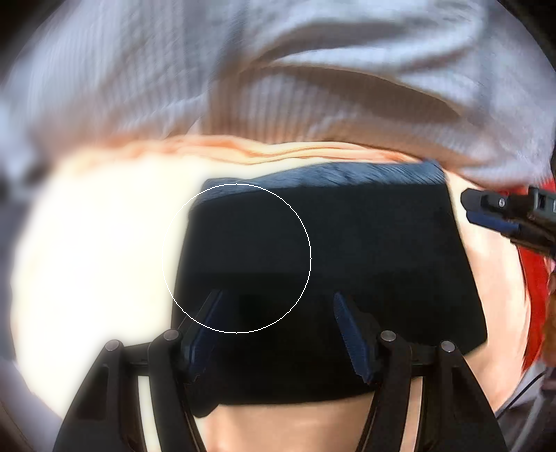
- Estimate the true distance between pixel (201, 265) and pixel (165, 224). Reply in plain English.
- Roughly 4.5 inches.
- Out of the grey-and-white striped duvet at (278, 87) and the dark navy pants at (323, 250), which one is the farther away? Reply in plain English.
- The grey-and-white striped duvet is the farther one.
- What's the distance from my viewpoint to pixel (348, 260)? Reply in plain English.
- About 5.8 inches.
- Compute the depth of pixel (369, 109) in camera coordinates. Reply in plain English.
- Its depth is about 8.3 inches.
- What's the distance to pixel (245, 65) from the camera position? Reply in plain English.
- Depth: 7.0 inches.
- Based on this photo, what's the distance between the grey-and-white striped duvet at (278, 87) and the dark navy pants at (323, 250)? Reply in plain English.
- It comes to 7.4 inches.
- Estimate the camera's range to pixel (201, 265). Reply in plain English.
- The depth is 6.3 inches.
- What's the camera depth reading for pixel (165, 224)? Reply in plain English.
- About 9.2 inches.
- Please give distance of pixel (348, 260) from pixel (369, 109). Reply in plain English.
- Close to 7.6 inches.
